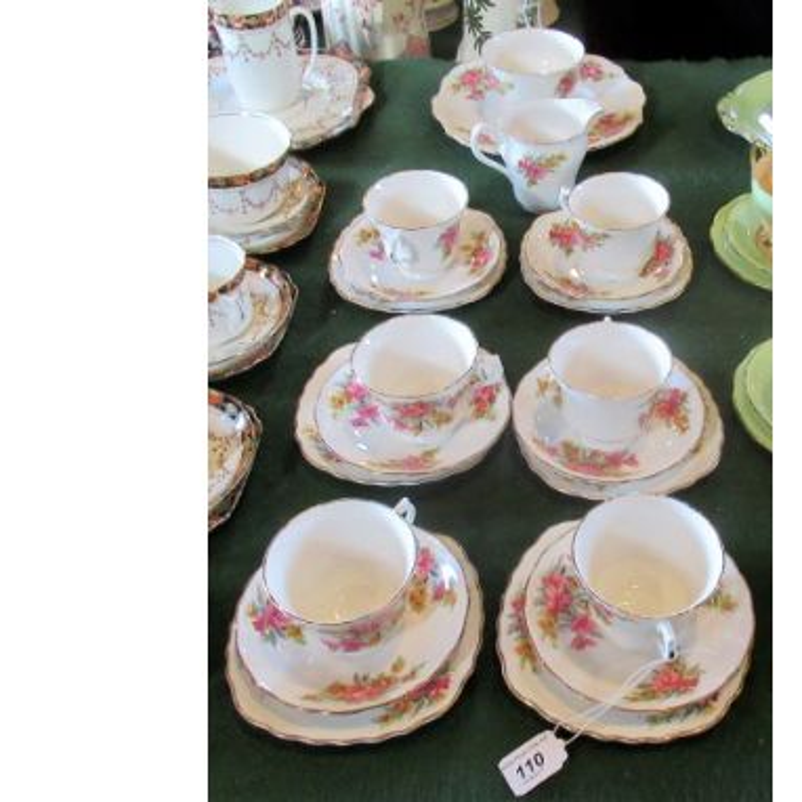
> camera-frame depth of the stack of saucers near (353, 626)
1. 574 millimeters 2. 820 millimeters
2. 820 millimeters
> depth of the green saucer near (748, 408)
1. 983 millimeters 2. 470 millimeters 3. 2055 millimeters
1. 983 millimeters
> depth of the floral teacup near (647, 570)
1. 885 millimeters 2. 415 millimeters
1. 885 millimeters
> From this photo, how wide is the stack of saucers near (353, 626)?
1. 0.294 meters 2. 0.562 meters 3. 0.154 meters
3. 0.154 meters
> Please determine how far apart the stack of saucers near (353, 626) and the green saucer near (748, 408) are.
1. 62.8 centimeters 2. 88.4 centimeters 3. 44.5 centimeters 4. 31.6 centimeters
4. 31.6 centimeters
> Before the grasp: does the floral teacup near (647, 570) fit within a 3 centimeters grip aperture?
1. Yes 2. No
2. No
